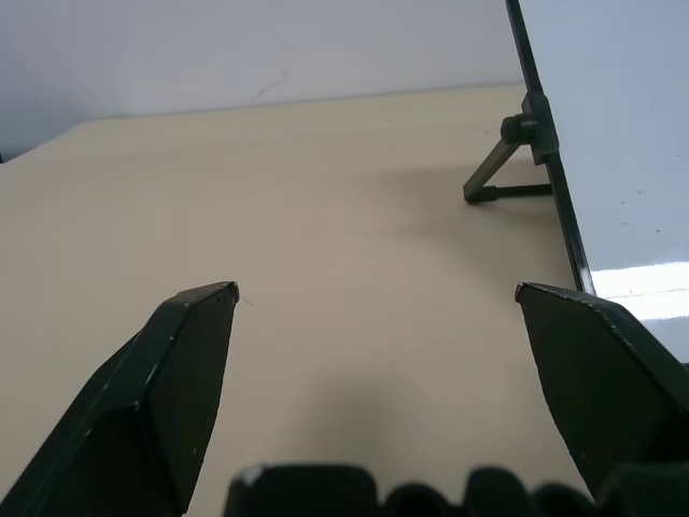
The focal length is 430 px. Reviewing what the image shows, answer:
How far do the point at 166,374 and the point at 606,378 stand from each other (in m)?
0.072

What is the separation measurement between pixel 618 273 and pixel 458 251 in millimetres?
91

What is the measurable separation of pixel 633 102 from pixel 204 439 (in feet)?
0.707

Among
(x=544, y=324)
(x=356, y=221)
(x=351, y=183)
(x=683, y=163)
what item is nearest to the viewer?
(x=544, y=324)

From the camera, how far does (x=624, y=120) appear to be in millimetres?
184

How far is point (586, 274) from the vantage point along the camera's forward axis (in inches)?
6.40

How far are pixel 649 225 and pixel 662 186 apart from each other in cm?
1.9

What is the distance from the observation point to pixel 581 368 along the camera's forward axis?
7.7cm

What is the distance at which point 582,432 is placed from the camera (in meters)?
0.077

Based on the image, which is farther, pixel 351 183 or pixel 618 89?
pixel 351 183

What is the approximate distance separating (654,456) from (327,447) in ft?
0.331

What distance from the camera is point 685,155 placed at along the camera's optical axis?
0.177 metres

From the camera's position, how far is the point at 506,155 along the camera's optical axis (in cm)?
21.3

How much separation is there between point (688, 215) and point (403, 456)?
0.146 m

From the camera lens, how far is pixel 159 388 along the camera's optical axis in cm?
6.3

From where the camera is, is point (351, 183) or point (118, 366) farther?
point (351, 183)

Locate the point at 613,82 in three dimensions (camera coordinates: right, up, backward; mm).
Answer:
(122, 82, -191)

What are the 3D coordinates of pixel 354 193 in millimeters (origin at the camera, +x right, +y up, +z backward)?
(8, 51, -322)

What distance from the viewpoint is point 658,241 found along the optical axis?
165 millimetres

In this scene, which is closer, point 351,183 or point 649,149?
point 649,149

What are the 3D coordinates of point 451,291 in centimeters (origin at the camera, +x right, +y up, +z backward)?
(5.3, -1.5, -21.1)

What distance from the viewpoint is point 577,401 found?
7.9 centimetres

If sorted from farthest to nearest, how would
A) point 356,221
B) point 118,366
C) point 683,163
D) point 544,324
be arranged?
1. point 356,221
2. point 683,163
3. point 544,324
4. point 118,366
